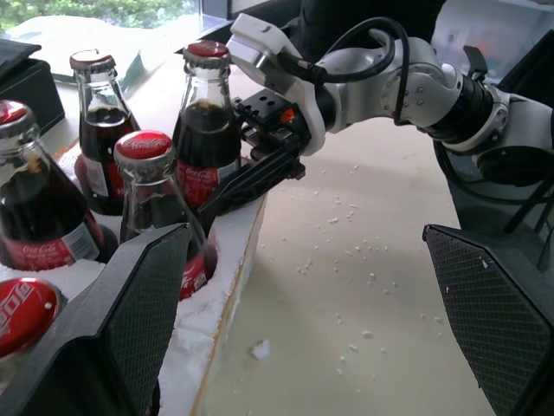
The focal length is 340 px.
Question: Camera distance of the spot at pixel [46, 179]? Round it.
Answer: The depth of the spot at pixel [46, 179] is 19cm.

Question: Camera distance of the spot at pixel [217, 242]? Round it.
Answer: The depth of the spot at pixel [217, 242] is 23cm.

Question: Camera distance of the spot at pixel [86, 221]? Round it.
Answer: The depth of the spot at pixel [86, 221] is 22cm.

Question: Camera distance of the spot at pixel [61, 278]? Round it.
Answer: The depth of the spot at pixel [61, 278] is 20cm.

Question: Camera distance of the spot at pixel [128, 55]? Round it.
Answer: The depth of the spot at pixel [128, 55] is 57cm.

